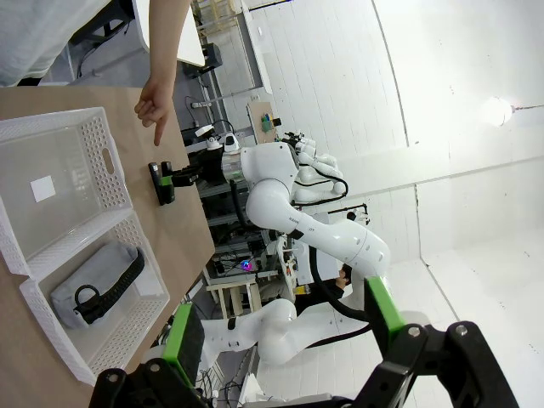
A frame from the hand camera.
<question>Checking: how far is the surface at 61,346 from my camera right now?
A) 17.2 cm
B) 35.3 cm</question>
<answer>B</answer>
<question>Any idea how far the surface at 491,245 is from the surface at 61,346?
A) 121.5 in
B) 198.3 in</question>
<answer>B</answer>
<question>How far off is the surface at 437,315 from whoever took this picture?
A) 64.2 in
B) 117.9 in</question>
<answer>B</answer>
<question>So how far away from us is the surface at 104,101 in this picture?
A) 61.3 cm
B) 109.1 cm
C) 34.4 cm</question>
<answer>A</answer>
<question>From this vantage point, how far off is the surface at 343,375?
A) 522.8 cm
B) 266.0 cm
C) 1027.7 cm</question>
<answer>B</answer>
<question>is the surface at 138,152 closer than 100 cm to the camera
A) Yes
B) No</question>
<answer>A</answer>
